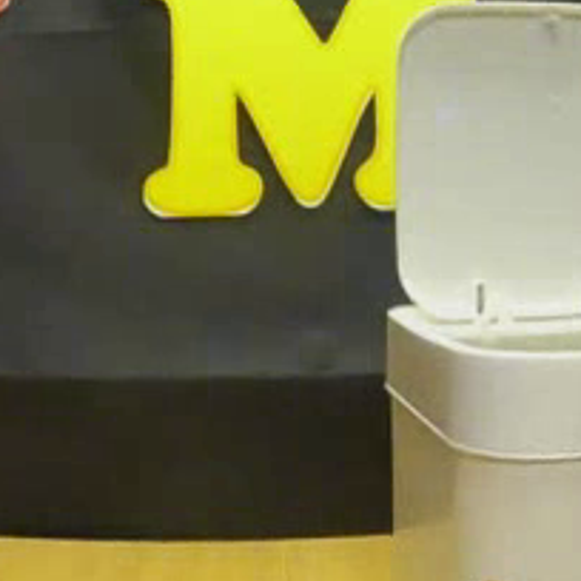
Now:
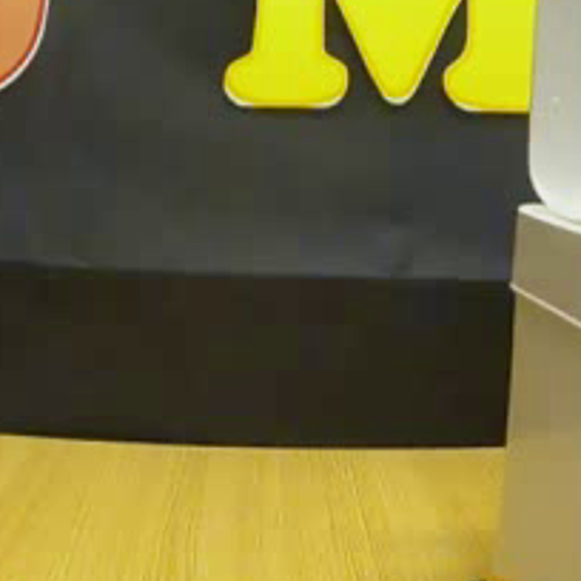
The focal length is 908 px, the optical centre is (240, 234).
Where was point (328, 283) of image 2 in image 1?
[252, 382]
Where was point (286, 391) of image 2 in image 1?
[218, 487]
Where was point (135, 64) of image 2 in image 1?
[59, 178]
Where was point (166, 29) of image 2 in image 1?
[87, 144]
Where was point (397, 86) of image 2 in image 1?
[309, 191]
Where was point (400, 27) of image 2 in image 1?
[309, 131]
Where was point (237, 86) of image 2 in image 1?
[156, 197]
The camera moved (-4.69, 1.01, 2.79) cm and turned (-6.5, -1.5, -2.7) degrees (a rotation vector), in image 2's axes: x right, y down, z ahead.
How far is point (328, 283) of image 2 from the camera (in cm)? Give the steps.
In image 1: (252, 382)
Lens distortion: too large to triangulate
Estimated depth: about 72.9 cm
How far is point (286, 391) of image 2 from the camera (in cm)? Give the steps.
In image 1: (218, 487)
Lens distortion: too large to triangulate
Estimated depth: about 74.1 cm
